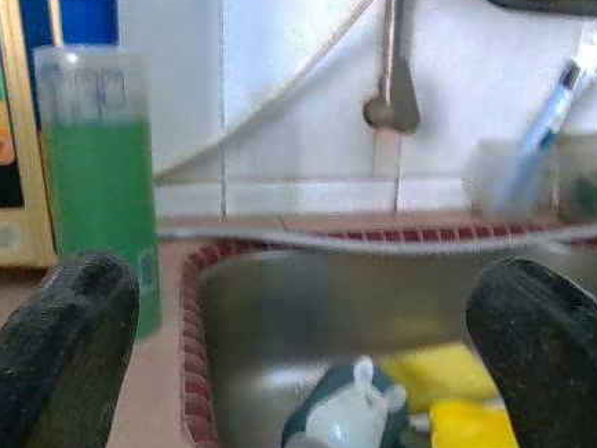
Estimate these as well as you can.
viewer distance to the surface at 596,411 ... 3 in
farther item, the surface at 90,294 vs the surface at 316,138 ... the surface at 316,138
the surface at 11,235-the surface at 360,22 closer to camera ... the surface at 11,235
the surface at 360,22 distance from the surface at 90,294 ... 21 in
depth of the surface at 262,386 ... 20 in
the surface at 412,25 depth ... 22 in
